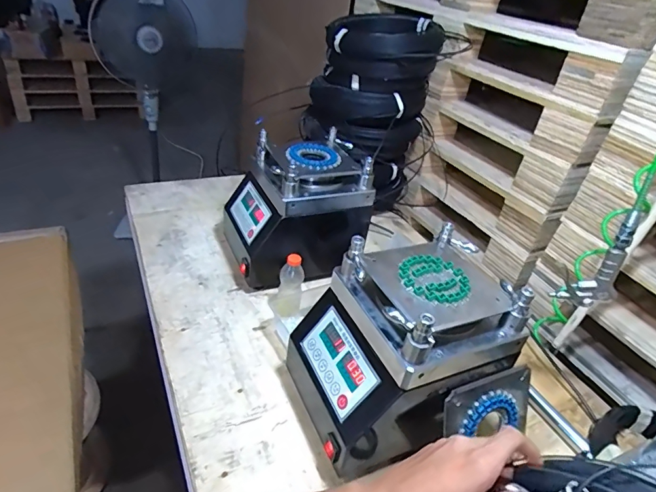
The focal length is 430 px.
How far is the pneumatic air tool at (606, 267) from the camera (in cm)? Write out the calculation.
Edges: (641, 210), (557, 299)
Physical size parallel to the image plane ≈ 19.4 cm
Size in pixels = √((641 − 557)² + (299 − 210)²) = 122 px
Distance = focal length × physical size / size in pixels = 430 × 19.4 / 122 = 68.4 cm
